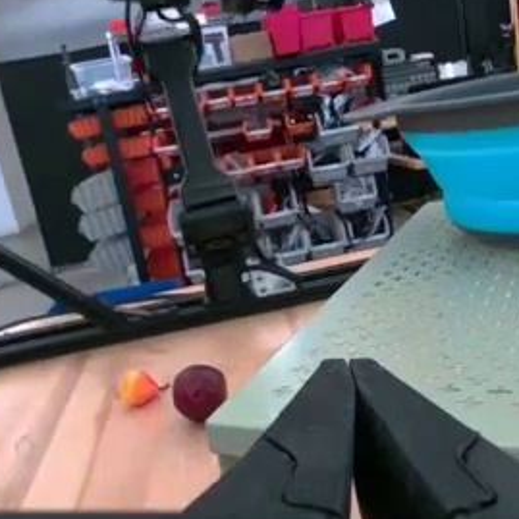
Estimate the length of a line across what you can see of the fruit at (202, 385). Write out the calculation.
Physical size: about 4.5 cm
Edges: (178, 410), (218, 370)
Apparent size = sqrt((218 - 178)^2 + (410 - 370)^2) = 57 px
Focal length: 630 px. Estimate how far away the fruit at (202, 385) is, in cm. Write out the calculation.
Depth = focal length * physical size / apparent size = 630 * 4.5 / 57 = 49.7 cm
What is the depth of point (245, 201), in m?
0.742
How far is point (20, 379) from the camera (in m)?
0.700
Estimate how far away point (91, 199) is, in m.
2.790
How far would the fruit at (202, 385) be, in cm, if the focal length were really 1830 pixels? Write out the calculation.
Depth = focal length * physical size / apparent size = 1830 * 4.5 / 57 = 144.5 cm
